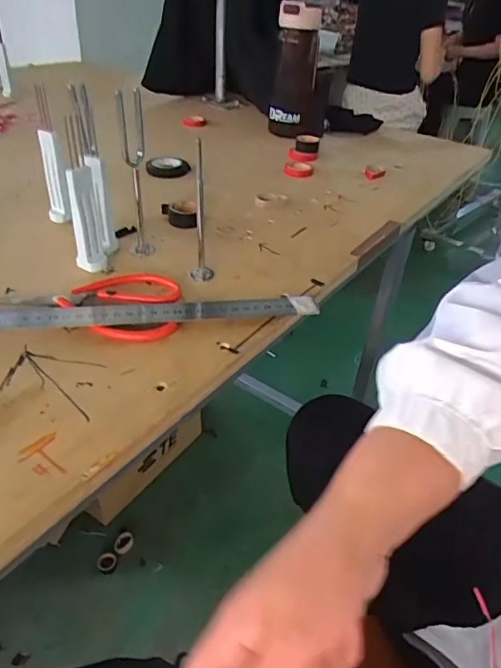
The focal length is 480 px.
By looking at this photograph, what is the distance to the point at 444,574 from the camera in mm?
488

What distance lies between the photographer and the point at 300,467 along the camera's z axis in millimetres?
732

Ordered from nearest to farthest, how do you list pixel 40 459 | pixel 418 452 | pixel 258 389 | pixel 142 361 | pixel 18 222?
1. pixel 418 452
2. pixel 40 459
3. pixel 142 361
4. pixel 18 222
5. pixel 258 389

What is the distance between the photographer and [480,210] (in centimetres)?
232.3

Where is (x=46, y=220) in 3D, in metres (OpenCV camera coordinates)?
(-0.232, -0.130, 0.546)

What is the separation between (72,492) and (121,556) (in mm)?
807

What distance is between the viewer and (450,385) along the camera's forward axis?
0.273m

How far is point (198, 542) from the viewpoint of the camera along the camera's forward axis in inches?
40.17

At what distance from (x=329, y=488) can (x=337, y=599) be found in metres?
0.053

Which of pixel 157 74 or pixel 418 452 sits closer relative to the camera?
pixel 418 452

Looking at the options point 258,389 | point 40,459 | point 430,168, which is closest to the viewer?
point 40,459

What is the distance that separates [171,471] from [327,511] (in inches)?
36.30

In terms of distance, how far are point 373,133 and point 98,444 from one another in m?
0.799

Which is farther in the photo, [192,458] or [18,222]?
[192,458]

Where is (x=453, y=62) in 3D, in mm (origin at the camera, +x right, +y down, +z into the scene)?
(990, -1323, 2341)

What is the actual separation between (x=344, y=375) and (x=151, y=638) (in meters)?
0.873

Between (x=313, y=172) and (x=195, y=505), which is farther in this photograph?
(x=195, y=505)

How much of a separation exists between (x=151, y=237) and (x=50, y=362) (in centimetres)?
22.0

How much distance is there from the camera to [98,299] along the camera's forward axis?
426 millimetres

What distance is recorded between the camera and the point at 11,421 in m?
0.320

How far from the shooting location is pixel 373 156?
0.777 meters

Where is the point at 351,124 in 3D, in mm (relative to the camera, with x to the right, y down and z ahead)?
(191, -396, 907)

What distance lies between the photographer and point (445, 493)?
26.7 centimetres
